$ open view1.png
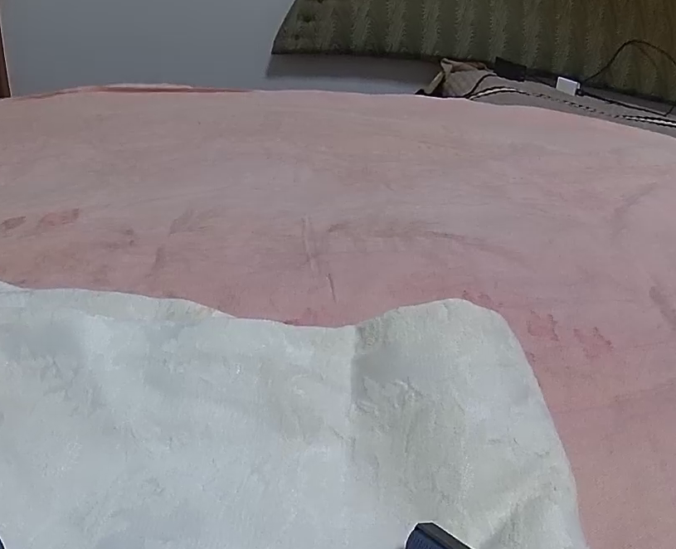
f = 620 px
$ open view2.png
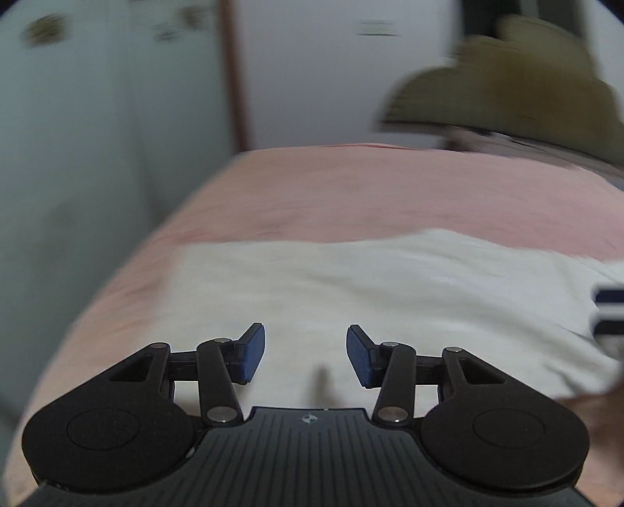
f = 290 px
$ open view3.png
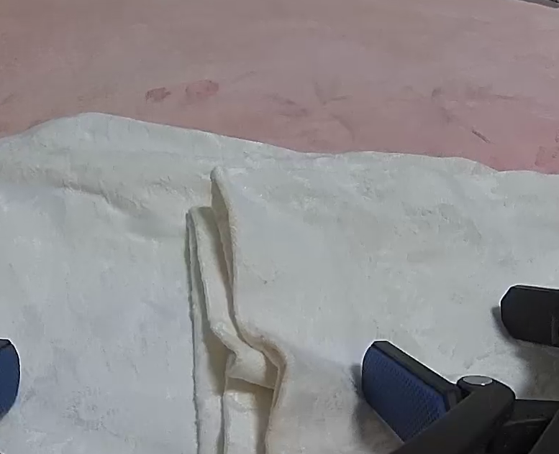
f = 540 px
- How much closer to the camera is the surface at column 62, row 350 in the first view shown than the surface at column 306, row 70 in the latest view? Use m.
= 0.194
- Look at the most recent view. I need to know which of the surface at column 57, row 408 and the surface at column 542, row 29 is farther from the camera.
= surface at column 542, row 29
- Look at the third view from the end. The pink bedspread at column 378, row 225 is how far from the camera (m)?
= 0.351
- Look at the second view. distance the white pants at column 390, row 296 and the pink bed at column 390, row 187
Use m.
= 0.323
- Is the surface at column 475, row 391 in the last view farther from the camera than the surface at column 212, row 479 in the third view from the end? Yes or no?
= No
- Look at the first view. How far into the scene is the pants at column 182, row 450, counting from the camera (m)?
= 0.170
